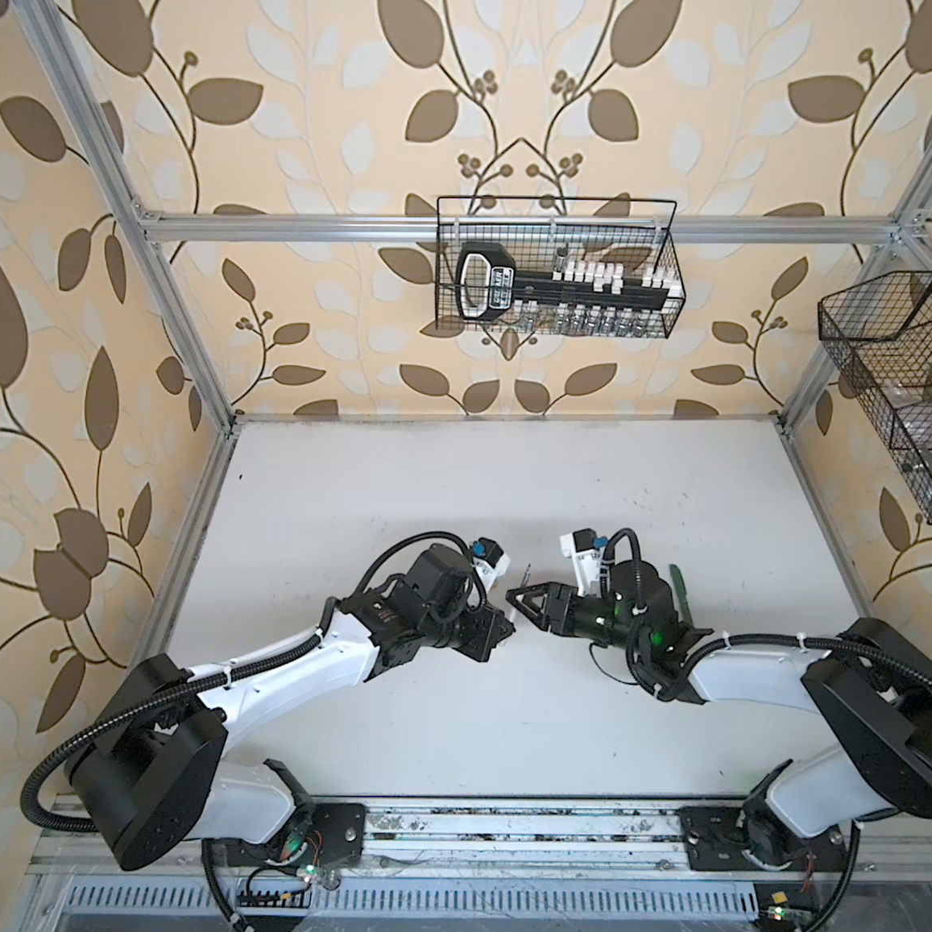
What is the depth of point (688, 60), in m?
0.78
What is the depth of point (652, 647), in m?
0.70
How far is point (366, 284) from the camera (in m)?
1.02
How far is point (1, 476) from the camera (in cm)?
68.9
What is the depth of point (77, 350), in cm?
82.8
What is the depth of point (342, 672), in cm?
56.0
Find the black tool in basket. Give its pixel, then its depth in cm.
(489, 287), 85.3 cm
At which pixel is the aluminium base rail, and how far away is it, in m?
(425, 859), 0.738 m
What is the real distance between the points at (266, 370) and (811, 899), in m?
1.18
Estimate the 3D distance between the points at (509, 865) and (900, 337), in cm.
93.9
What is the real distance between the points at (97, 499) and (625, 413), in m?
0.97
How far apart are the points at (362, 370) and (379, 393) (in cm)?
6.1
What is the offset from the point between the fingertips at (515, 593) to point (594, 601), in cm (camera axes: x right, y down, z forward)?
9.9, -0.4, -7.4
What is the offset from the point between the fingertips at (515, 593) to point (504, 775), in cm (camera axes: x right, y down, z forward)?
-1.8, 23.6, -5.1
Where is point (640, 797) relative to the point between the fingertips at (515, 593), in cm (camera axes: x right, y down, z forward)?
16.2, 26.0, -6.3
